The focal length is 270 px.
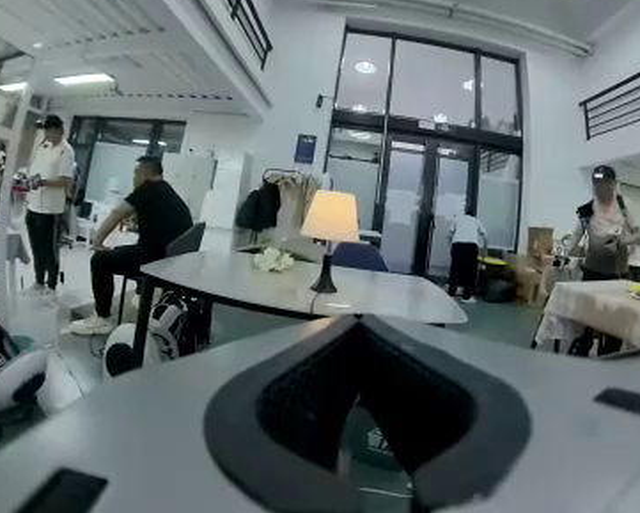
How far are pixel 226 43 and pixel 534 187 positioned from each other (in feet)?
16.070

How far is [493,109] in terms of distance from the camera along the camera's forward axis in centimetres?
365.4

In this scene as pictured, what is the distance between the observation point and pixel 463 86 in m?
3.651

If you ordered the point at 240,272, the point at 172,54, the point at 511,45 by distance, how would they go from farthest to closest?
the point at 511,45 → the point at 172,54 → the point at 240,272

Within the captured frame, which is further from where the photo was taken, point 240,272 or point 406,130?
point 406,130

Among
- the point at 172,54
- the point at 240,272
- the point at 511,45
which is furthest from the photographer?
the point at 511,45

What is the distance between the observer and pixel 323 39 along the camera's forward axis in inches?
139.39

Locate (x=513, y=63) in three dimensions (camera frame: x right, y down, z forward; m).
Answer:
(3.726, -3.533, 3.460)

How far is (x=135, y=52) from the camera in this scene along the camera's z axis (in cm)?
210.2

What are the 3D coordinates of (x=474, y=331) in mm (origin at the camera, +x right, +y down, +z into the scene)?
(1471, 794, 2441)

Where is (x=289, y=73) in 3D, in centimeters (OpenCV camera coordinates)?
(-56.2, -290.6, 368.3)

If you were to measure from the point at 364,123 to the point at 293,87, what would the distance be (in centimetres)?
130.2

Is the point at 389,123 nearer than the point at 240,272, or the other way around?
the point at 240,272

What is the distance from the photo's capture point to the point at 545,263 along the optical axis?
3.319 m

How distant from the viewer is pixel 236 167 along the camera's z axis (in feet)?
12.177

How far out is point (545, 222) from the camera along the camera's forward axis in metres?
3.541

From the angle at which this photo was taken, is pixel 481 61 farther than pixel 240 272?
Yes

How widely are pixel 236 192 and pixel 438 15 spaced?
454.5cm

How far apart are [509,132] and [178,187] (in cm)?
561.2

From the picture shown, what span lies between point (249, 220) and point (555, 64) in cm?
621.7

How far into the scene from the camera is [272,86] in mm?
3741

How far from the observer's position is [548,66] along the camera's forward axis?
308.7 cm

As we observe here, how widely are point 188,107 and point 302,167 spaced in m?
2.336
